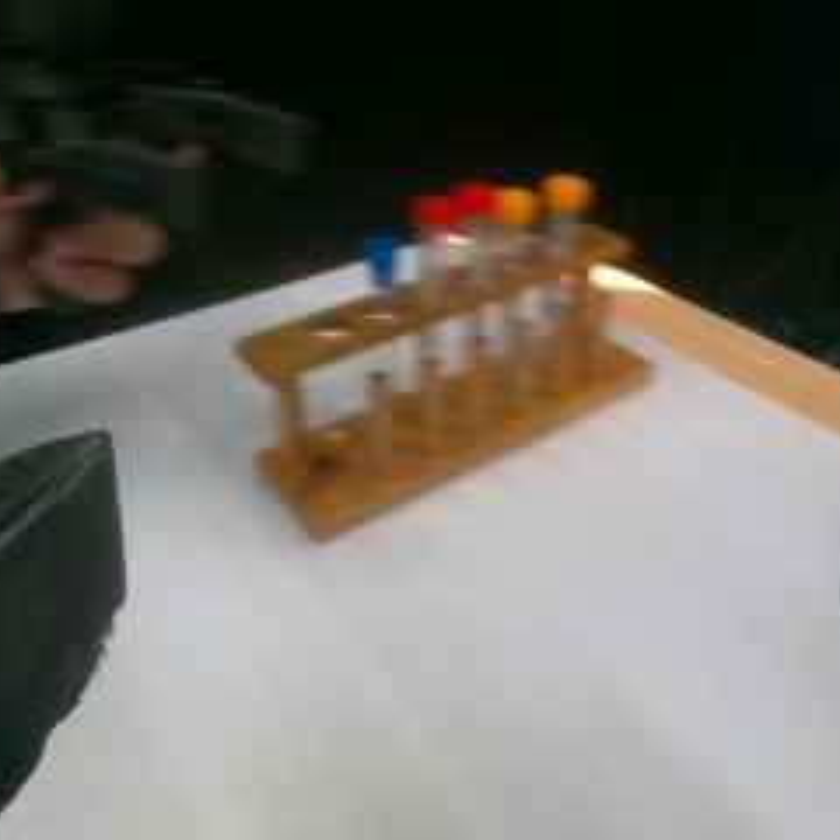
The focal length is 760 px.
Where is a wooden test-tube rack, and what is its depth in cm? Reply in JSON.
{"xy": [547, 358], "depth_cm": 45.9}
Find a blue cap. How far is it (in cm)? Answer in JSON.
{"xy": [383, 246], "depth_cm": 36.0}
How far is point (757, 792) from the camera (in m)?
0.264
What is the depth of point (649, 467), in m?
0.409
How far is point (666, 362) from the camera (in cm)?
49.4
